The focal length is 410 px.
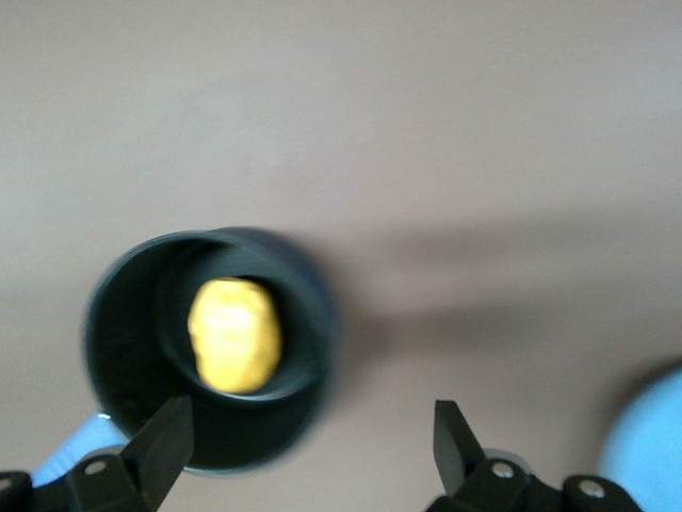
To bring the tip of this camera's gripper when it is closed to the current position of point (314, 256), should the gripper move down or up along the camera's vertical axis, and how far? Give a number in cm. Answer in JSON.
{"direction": "up", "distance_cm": 6.1}

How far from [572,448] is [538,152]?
247 millimetres

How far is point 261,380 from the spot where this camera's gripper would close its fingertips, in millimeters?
171

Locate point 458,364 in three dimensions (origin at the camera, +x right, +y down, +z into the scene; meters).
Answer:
(0.096, 0.089, 0.343)

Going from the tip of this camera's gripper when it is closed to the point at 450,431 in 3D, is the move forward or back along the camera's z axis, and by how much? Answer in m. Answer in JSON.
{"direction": "back", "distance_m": 0.040}

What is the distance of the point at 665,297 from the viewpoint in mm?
316

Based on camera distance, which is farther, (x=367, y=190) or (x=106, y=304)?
(x=367, y=190)

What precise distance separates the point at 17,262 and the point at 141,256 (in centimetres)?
18.5

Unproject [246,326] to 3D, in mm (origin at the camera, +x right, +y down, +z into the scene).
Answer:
(-72, 51, 305)

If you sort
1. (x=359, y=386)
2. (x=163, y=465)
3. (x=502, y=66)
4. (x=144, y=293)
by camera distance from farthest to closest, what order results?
(x=359, y=386)
(x=144, y=293)
(x=502, y=66)
(x=163, y=465)

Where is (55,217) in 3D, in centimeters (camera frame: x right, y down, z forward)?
(-25.3, -3.6, 35.9)

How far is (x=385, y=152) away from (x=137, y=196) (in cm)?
21.1

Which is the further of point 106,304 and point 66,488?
point 106,304

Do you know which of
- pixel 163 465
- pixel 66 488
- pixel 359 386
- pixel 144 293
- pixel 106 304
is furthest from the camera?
pixel 359 386

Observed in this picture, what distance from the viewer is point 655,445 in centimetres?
32.0

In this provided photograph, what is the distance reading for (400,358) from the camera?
348 mm

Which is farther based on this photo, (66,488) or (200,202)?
(200,202)

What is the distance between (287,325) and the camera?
0.34 meters

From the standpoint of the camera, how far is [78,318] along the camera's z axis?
1.225 feet

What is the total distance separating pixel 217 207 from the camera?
34.3 cm

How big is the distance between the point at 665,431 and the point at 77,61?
55.2cm

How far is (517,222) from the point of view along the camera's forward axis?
1.047 ft

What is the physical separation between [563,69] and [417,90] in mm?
106

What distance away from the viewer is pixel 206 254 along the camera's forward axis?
0.34 meters

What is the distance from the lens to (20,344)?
384 millimetres

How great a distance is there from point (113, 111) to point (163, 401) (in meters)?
0.24

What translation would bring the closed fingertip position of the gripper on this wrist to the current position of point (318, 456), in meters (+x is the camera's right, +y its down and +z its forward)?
(-0.012, 0.120, 0.209)
